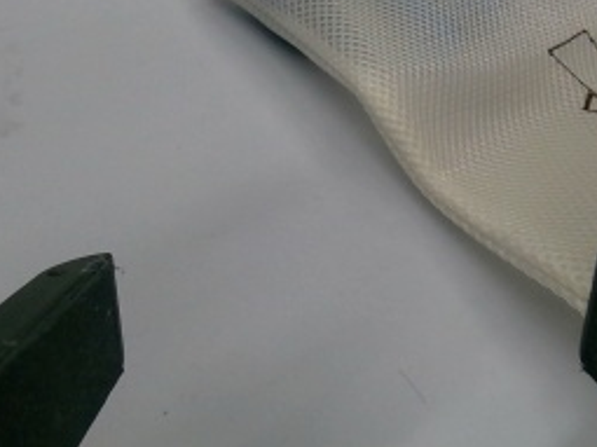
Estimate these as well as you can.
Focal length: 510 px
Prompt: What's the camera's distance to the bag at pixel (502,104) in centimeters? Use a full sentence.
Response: The distance between the lens and the bag at pixel (502,104) is 24.9 cm.

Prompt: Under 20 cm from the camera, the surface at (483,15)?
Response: No

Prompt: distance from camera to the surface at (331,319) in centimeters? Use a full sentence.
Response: In this image, the depth of the surface at (331,319) is roughly 18.2 cm.

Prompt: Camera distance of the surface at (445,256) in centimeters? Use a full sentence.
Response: From the lens, the surface at (445,256) is about 20.3 cm away.

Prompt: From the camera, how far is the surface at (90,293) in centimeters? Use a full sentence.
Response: Relative to the camera, the surface at (90,293) sits at a depth of 8.3 cm.

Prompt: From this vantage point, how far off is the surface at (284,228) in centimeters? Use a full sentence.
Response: The distance from the camera to the surface at (284,228) is 20.8 cm.

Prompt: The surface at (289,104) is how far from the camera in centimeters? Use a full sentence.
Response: Relative to the camera, the surface at (289,104) sits at a depth of 25.7 cm.

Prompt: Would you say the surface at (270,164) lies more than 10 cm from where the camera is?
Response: Yes

